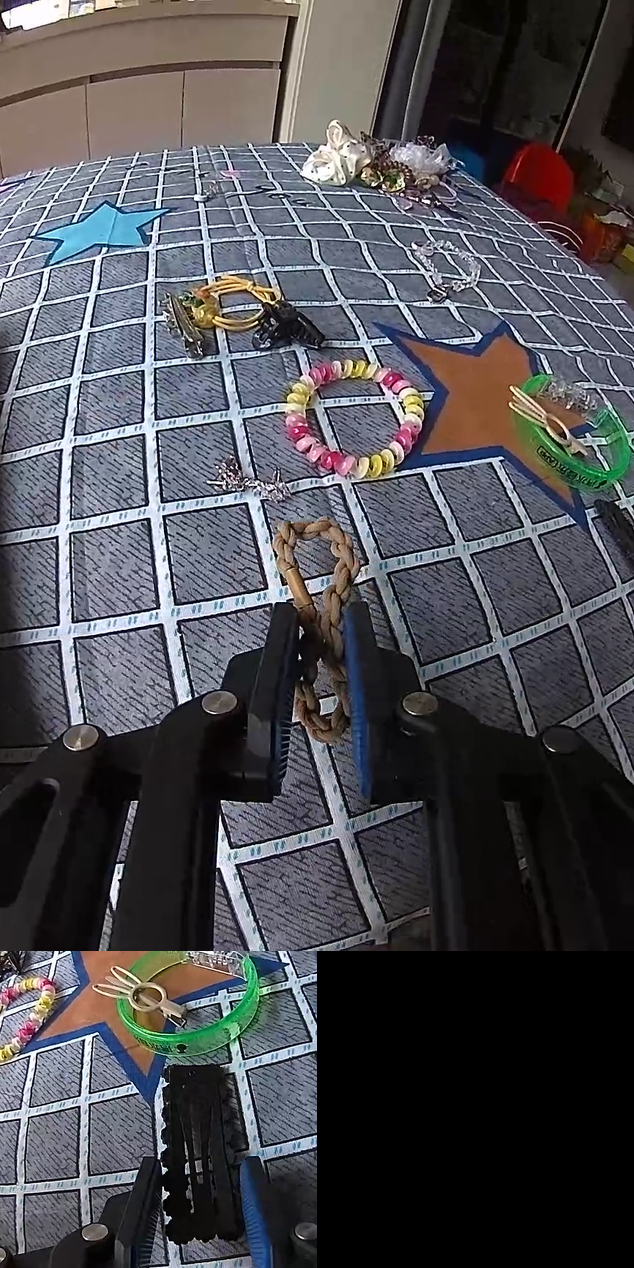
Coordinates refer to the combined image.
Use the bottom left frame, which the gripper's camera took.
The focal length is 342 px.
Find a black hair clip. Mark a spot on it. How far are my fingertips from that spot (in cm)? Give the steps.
Where the fingertips would meet: pixel (201, 1176), depth ≈ 12.9 cm
Black hair clip: pixel (200, 1148), depth ≈ 13.0 cm
Ahead = object depth - fingertip depth = 13.0 - 12.9 = 0.1 cm
Right of the fingertips ≈ 0.0 cm
Down from the fingertips ≈ -1.1 cm
Straight-line distance = sqrt(ahead^2 + right^2 + down^2) = sqrt(0.1^2 + 0.0^2 + (-1.1)^2) = 1.1 cm
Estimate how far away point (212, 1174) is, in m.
0.12
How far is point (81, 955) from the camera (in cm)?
22.5
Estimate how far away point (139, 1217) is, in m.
0.08
